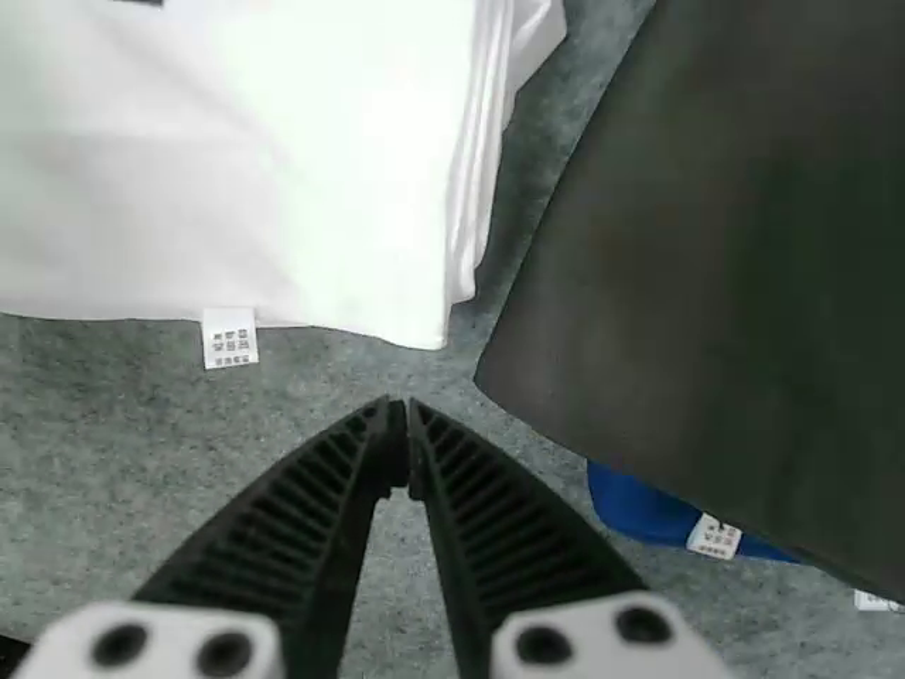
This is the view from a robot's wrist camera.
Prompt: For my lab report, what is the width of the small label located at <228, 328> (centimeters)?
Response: 1.7 centimeters

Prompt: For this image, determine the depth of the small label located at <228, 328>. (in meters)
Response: 0.201 meters

